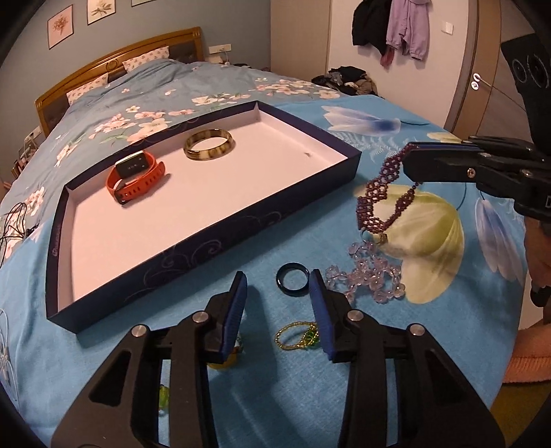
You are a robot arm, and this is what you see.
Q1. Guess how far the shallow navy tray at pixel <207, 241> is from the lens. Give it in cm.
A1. 12.8 centimetres

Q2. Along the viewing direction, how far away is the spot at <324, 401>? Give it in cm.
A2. 8.3 centimetres

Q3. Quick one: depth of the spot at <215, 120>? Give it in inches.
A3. 10.1 inches

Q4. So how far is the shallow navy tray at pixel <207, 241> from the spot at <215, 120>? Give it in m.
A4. 0.201 metres

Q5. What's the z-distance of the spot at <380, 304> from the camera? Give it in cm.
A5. 12.1 centimetres

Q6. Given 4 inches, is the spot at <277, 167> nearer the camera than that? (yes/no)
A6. no

